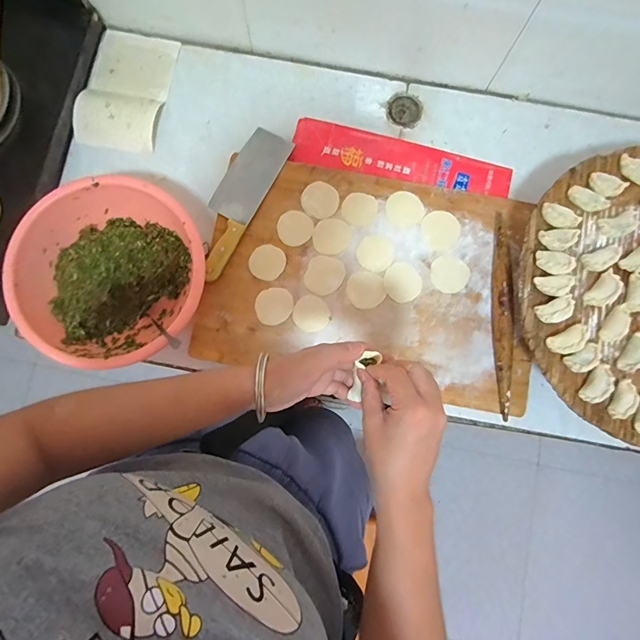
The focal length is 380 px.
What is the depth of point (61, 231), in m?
0.57
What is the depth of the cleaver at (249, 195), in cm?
66.1
